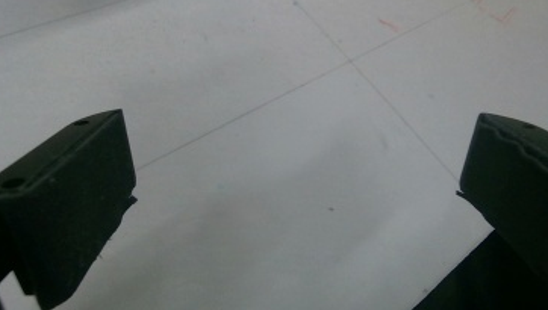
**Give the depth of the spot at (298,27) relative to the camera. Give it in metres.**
0.184 m

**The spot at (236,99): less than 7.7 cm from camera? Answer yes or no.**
no

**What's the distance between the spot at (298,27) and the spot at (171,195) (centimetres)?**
11.6 cm

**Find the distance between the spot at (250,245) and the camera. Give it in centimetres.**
12.8 cm

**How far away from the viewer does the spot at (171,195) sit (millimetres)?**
132 mm

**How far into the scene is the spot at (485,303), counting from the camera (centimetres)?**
13.3 cm

